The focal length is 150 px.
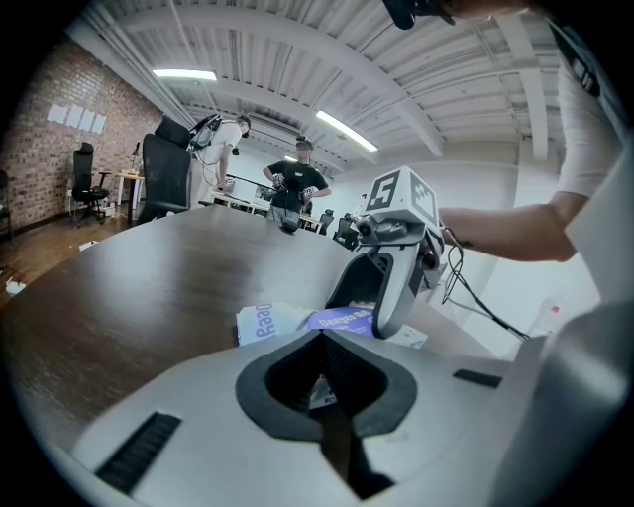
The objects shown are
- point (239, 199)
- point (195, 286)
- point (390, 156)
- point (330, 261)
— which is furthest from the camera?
point (390, 156)

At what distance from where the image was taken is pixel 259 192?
15.346 ft

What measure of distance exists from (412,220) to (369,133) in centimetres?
368.2

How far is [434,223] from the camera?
14.3 centimetres

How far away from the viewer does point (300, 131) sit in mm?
3321

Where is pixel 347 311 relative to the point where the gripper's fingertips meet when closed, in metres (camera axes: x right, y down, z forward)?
(0.024, 0.012, 0.053)

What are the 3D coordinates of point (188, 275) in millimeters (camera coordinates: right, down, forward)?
(-174, 28, 162)

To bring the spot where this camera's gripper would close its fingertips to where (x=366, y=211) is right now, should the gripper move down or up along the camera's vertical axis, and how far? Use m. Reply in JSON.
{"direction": "up", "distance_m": 0.113}

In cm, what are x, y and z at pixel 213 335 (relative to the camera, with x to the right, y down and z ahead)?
(-9.6, 7.3, 10.9)

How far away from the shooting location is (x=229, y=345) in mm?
108

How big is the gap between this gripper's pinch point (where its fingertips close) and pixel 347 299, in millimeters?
98

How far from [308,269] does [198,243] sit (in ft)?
0.817

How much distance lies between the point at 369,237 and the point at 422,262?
0.073 meters

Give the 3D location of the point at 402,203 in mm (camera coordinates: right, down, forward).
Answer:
(84, -51, 134)

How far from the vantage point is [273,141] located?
4.365 meters

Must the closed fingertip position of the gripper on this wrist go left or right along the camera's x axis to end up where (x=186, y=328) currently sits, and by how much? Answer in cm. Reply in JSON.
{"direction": "left", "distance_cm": 12.7}

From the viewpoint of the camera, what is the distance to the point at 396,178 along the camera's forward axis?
0.152 metres

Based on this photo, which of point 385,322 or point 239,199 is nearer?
point 385,322

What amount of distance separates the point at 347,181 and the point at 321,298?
484.0cm

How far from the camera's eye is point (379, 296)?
0.424ft

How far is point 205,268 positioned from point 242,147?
6.269 metres

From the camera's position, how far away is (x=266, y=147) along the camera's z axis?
461.2cm

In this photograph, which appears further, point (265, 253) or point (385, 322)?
point (265, 253)

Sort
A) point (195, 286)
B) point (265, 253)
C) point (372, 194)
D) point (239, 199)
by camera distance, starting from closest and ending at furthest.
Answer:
1. point (195, 286)
2. point (372, 194)
3. point (265, 253)
4. point (239, 199)

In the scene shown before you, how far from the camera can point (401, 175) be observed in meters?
0.145

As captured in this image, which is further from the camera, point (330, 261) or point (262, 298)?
point (330, 261)

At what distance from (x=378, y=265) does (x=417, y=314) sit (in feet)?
0.768
